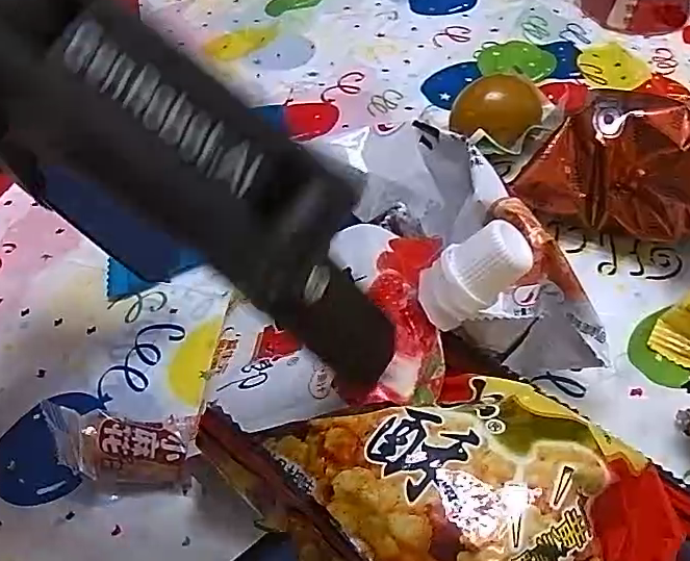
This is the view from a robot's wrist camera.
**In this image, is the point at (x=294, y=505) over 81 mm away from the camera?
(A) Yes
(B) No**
A

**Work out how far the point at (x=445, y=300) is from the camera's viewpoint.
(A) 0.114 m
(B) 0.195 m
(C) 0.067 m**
B

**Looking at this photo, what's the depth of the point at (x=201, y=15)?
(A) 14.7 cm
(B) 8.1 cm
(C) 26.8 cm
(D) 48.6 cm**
D

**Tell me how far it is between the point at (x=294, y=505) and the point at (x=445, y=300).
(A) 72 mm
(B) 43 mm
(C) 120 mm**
A

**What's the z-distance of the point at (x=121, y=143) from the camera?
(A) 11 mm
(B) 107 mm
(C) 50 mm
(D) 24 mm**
B

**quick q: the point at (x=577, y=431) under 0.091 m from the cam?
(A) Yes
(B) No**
B

